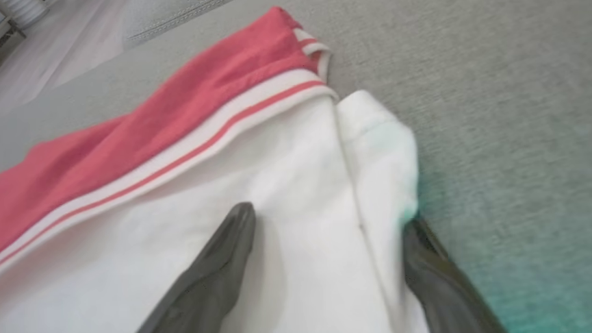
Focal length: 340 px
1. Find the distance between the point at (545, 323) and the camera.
67 millimetres or so.
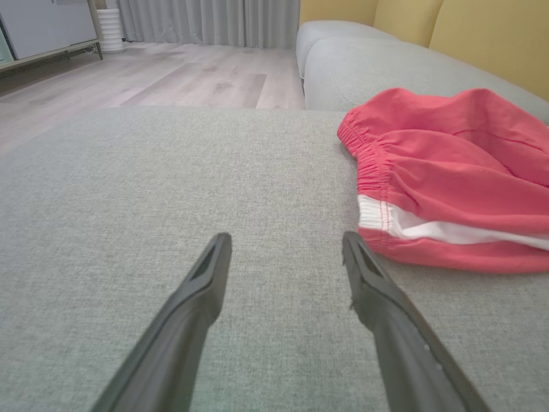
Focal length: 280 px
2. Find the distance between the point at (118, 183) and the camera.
233 millimetres or so.
